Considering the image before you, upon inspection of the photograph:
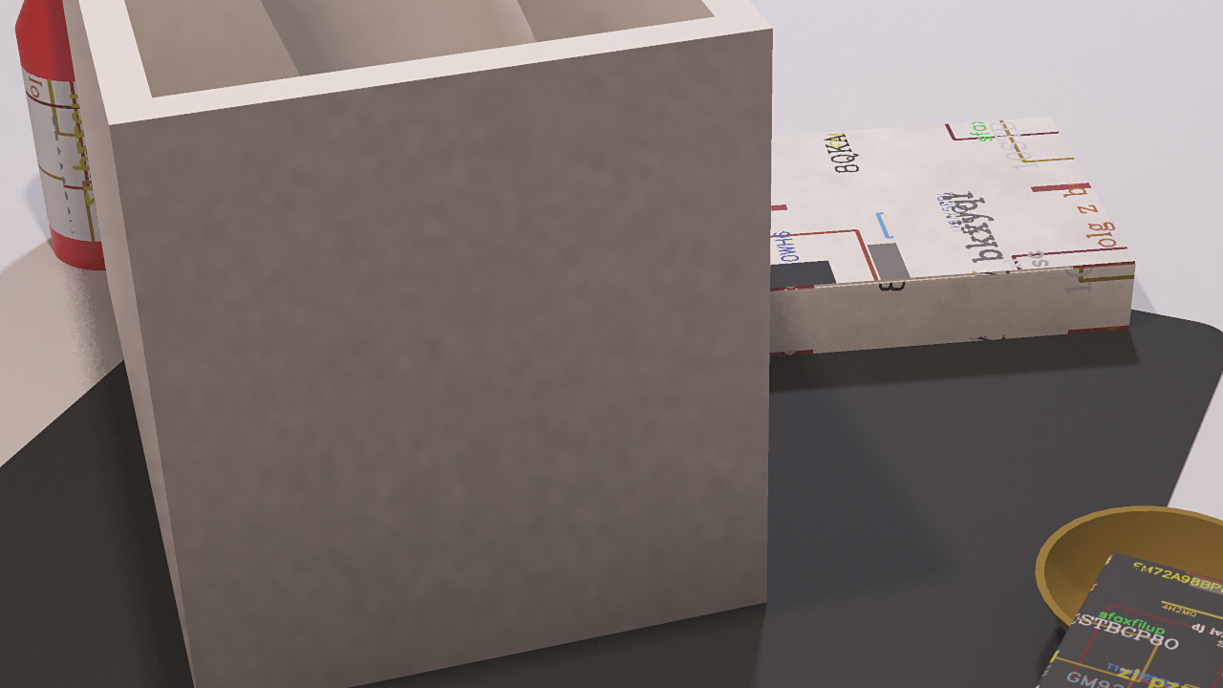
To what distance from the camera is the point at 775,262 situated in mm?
965

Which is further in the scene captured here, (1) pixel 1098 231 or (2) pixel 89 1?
(1) pixel 1098 231

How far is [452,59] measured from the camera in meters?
0.696

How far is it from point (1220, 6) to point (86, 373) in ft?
2.118

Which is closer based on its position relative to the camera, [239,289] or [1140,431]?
[239,289]

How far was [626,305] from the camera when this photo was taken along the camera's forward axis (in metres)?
0.745

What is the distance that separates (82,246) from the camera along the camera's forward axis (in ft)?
3.405

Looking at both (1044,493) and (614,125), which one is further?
(1044,493)

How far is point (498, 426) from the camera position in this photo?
755mm

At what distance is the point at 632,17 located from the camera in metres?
0.814

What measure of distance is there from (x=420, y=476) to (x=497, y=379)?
0.042 metres

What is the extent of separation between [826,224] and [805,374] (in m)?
0.076

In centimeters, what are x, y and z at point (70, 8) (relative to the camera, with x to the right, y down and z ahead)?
(-19.9, -12.3, 85.8)

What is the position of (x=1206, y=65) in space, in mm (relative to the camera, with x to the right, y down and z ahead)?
(304, -142, 1194)

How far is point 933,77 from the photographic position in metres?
1.190

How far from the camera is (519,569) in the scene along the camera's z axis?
787 mm

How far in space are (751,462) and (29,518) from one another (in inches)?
11.11
